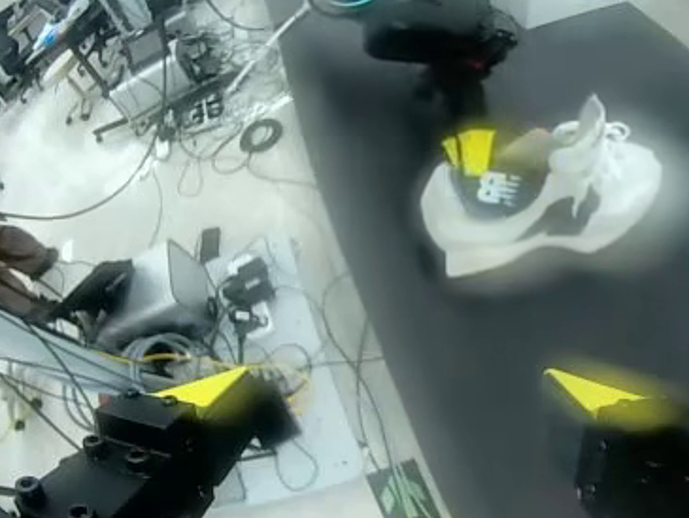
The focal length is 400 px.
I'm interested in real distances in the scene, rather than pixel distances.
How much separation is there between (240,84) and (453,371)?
194.4 centimetres

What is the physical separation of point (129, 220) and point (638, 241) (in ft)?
6.29

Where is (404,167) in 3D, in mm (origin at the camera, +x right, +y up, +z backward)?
(73, 113, -479)

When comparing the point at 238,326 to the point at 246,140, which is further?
the point at 246,140

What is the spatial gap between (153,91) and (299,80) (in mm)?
1611

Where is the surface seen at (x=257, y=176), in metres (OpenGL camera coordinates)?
(-0.356, 0.324, -1.565)

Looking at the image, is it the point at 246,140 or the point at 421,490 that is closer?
the point at 421,490

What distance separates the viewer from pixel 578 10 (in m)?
0.53

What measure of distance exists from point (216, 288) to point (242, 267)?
0.397 feet

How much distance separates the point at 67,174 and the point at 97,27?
1635 millimetres

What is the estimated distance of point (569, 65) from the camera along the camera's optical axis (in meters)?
0.49

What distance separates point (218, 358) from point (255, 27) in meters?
1.95

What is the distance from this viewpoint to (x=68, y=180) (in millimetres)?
2057

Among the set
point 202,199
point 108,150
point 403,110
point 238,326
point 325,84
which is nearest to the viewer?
point 403,110

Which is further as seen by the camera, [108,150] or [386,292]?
[108,150]

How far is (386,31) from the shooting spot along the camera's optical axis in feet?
0.92

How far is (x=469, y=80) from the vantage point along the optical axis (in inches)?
11.80

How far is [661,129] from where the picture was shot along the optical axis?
0.40 meters

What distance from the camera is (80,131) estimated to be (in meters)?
2.28

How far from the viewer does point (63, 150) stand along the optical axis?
88.97 inches

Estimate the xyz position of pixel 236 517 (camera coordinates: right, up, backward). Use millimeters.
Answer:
(-358, -789, -1013)

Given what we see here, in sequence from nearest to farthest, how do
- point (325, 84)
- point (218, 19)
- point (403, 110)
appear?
point (403, 110), point (325, 84), point (218, 19)

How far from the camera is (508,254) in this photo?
35.4 cm
